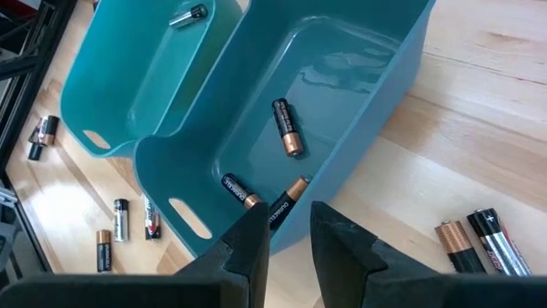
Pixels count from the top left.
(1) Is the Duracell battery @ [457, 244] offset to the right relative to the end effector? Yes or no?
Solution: Yes
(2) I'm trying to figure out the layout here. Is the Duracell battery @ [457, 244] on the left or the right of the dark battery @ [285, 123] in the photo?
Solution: right
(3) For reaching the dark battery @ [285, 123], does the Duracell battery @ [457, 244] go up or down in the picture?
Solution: up
